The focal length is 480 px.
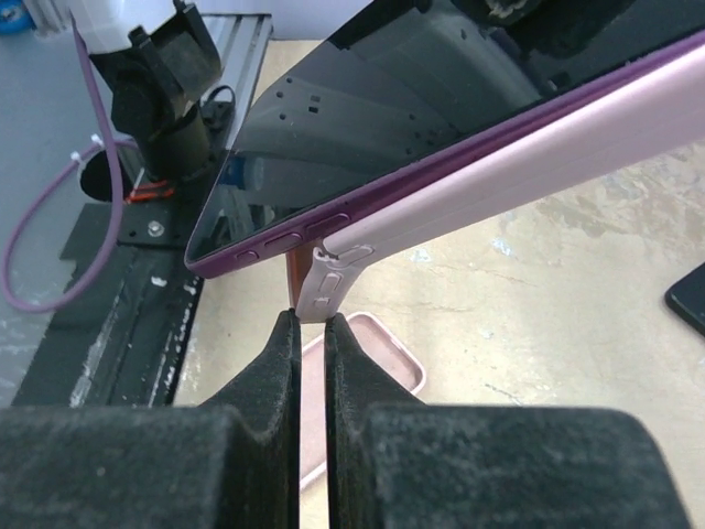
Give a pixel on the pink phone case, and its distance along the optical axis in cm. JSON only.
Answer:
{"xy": [550, 132], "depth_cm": 7.5}

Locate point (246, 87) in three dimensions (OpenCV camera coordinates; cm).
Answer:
(-12.2, -20.2, 54.3)

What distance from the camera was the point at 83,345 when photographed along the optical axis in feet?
1.141

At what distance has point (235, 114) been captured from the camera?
515 millimetres

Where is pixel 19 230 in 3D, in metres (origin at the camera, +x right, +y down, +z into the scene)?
(-0.301, -0.031, 0.410)

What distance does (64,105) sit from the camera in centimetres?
51.9

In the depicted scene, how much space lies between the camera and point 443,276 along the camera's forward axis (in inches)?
15.53

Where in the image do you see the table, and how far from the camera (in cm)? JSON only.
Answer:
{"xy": [561, 287], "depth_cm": 38.9}

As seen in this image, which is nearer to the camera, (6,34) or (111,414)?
(111,414)

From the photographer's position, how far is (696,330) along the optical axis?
366mm

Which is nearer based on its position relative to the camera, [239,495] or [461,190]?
[239,495]

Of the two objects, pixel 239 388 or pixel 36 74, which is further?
pixel 36 74

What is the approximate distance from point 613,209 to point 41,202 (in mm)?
524

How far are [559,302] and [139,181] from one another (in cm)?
38.3

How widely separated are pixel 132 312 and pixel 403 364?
214 mm

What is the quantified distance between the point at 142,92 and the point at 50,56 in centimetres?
35.2

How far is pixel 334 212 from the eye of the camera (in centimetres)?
10.8

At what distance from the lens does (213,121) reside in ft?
1.602

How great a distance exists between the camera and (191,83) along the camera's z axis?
1.187ft
